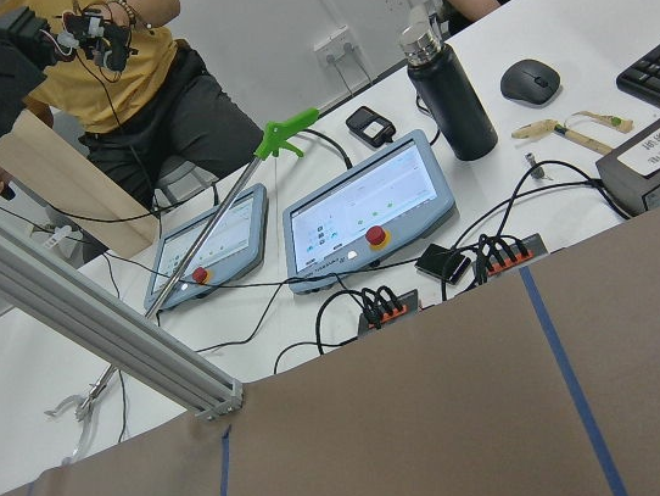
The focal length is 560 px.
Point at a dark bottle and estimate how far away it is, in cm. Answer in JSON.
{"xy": [435, 71], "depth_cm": 77.9}
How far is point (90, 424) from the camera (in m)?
1.062
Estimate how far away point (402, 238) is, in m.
0.832
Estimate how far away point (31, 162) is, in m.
1.187
